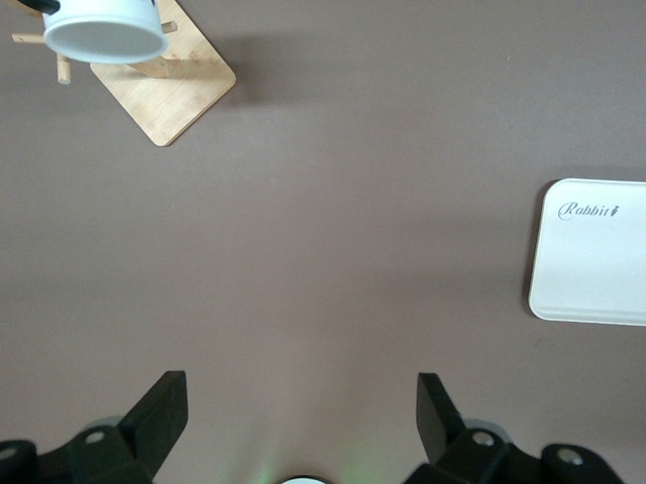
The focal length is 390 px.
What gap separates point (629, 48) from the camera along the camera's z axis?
54.7 centimetres

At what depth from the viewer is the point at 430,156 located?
0.59 metres

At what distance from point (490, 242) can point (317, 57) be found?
1.250 feet

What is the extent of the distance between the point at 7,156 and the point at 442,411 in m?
0.76

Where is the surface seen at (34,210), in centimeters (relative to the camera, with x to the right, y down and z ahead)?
(-47.2, -5.8, 62.8)

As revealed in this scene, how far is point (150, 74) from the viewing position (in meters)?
0.55

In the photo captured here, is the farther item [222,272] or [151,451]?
[222,272]

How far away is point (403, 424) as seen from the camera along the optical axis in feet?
2.19

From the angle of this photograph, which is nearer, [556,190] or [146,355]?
[556,190]

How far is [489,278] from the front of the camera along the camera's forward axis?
61.6 cm

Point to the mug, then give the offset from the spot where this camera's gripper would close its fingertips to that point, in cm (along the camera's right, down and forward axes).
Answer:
(104, 30), offset (-17.2, -24.0, 15.5)

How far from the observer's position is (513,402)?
0.65 m

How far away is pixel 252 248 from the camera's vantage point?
624 millimetres

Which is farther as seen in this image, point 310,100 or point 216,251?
point 216,251

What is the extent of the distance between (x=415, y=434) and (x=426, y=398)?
61.3 centimetres

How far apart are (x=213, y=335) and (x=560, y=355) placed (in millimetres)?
573

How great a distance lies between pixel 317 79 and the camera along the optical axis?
22.57 inches

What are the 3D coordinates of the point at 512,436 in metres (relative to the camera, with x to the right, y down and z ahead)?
(0.318, 0.325, 0.663)
